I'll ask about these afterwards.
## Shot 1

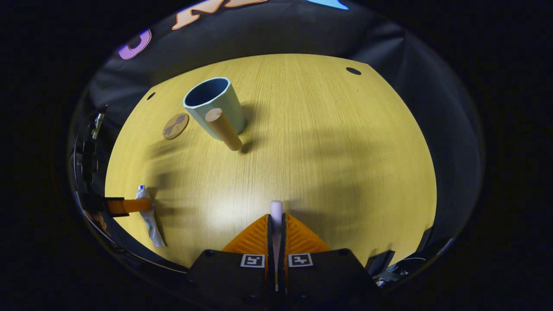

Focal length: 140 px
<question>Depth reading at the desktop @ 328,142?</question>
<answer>About 21.2 cm.</answer>
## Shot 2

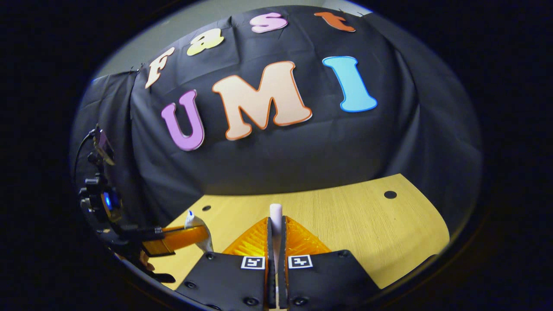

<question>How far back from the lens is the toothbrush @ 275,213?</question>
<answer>About 13.2 cm.</answer>
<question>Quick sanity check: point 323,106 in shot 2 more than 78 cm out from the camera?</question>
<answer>No.</answer>
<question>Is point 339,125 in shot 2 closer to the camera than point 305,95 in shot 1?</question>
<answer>No.</answer>
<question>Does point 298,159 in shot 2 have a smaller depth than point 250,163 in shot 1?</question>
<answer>No.</answer>
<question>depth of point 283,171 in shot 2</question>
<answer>About 57.8 cm.</answer>
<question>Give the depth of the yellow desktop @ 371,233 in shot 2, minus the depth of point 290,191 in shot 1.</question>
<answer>6.7 cm.</answer>
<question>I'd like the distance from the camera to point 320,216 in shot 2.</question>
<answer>About 41.0 cm.</answer>
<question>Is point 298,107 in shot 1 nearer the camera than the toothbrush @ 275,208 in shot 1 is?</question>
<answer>No.</answer>
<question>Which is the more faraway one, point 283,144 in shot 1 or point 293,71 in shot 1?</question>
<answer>Point 293,71 in shot 1.</answer>
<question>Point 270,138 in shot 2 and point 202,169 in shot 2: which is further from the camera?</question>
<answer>Point 202,169 in shot 2.</answer>
